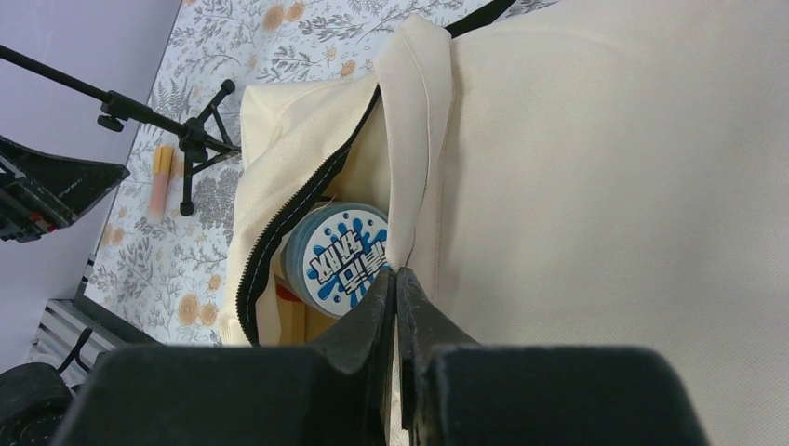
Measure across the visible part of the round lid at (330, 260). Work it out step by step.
Physical span ≈ 6.1 cm
Edges: (303, 300), (369, 205)
Span in pixels = sqrt((369 - 303)^2 + (300 - 205)^2) = 116 px
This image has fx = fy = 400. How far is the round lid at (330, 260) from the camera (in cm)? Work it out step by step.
Distance = focal length * physical span / span in pixels = 400 * 6.1 / 116 = 21.0 cm
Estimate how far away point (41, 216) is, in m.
0.351
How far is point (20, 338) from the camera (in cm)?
65.9
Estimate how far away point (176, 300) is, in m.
0.521
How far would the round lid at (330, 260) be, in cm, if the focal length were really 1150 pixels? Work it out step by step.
Distance = focal length * physical span / span in pixels = 1150 * 6.1 / 116 = 60.5 cm
